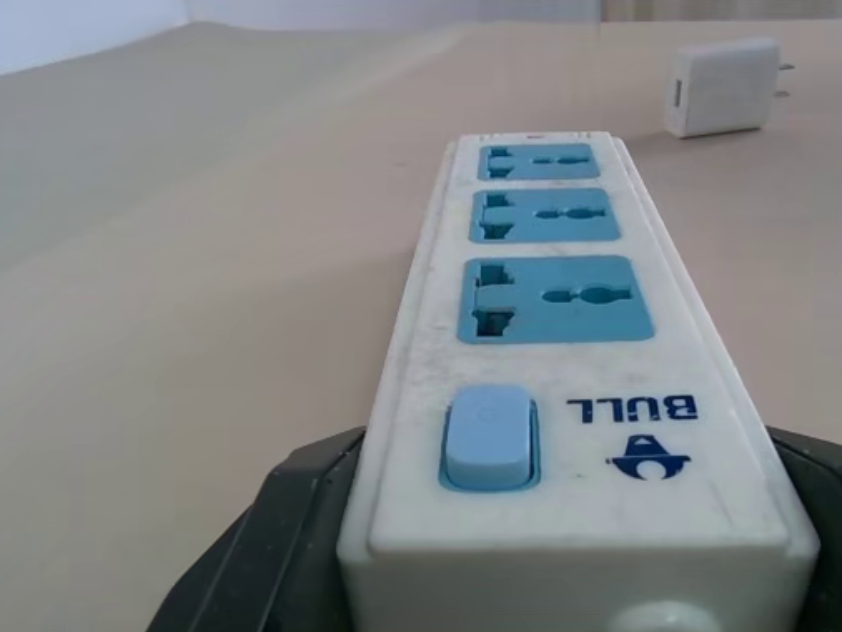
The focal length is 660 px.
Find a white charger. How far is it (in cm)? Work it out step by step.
Position in the image: (721, 87)
Endpoints: (665, 94), (776, 80)
Size in pixels = sqrt((776 - 665)**2 + (94 - 80)**2) = 112 px
Real size ~ 4.8 cm
Depth = focal length * real size / size in pixels = 660 * 4.8 / 112 = 28.3 cm
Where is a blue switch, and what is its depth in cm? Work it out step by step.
Position in the image: (491, 436)
Endpoints: (445, 437), (536, 437)
Size in pixels = 536 - 445 = 91 px
Real size ~ 1.2 cm
Depth = focal length * real size / size in pixels = 660 * 1.2 / 91 = 8.7 cm
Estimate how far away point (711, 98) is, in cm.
29.1
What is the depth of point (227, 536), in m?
0.071
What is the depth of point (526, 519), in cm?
7.6
